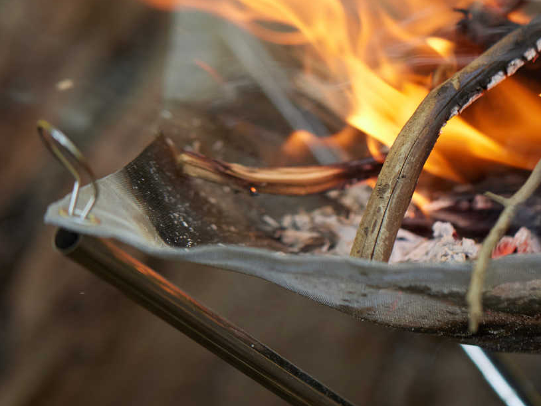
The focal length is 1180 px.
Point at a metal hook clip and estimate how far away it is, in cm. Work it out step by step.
Position in the image: (71, 165)
Endpoints: (46, 119), (96, 220)
Size in pixels = sqrt((96 - 46)**2 + (220 - 119)**2) = 113 px
True size ~ 4.3 cm
Distance from the camera = focal length * true size / size in pixels = 1180 * 4.3 / 113 = 44.9 cm
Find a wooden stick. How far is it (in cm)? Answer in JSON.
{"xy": [530, 191], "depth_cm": 42.5}
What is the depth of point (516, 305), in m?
0.417
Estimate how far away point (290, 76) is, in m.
0.663
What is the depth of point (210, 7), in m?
0.663
